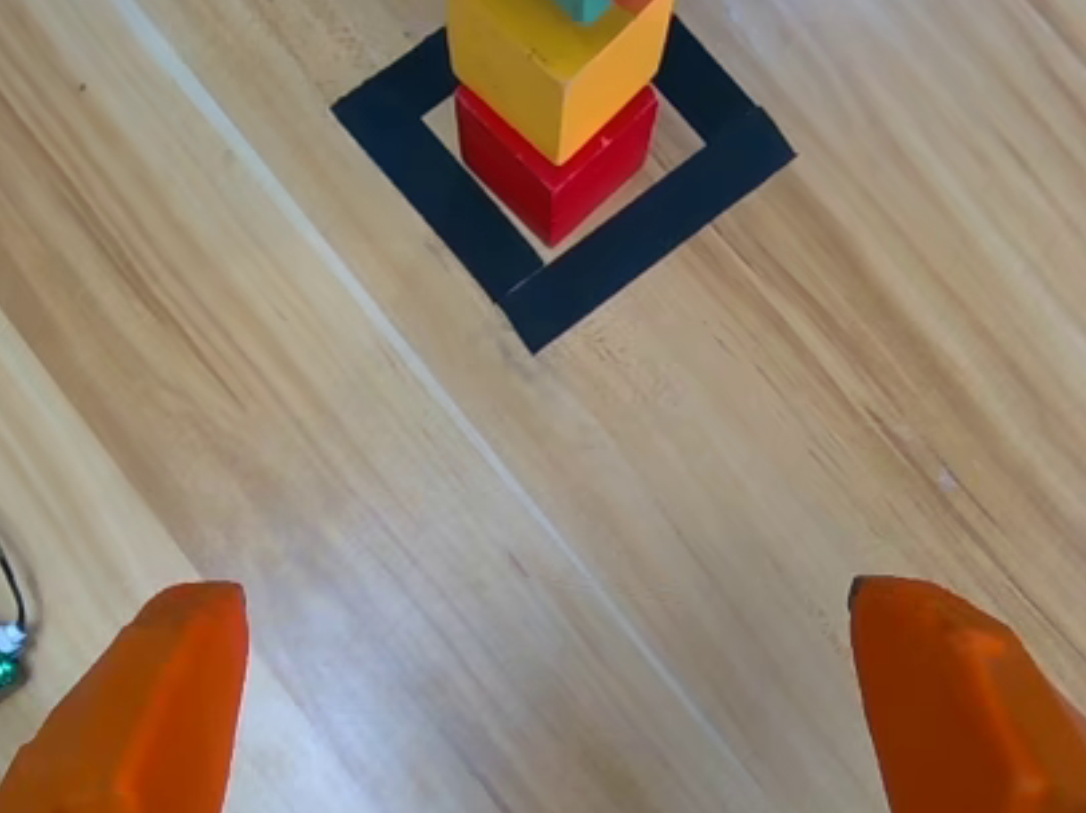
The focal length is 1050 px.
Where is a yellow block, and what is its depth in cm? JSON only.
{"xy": [557, 78], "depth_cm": 24.2}
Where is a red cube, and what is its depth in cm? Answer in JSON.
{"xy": [552, 199], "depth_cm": 29.1}
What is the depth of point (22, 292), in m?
0.322
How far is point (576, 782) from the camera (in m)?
0.304
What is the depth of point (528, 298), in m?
0.318
